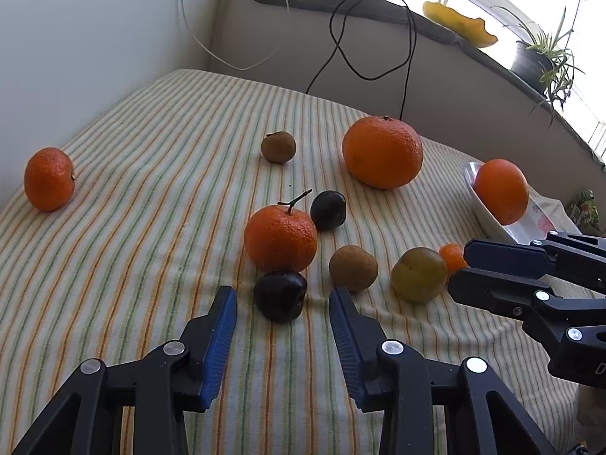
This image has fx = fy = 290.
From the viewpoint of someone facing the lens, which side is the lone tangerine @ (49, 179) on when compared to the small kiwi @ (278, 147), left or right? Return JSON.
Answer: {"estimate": "right"}
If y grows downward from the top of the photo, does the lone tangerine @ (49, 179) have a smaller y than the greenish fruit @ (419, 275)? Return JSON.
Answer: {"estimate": "yes"}
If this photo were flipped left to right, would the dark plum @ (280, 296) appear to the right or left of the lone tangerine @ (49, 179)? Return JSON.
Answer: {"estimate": "left"}
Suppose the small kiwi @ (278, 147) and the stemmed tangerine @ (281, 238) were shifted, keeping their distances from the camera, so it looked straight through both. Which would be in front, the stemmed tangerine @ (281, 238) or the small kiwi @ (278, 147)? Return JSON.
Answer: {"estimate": "the stemmed tangerine"}
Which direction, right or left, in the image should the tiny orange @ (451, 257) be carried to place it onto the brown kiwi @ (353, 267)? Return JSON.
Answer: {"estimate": "left"}
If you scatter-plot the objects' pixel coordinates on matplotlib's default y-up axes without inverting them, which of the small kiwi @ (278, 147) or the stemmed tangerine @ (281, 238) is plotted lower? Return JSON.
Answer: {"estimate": "the small kiwi"}
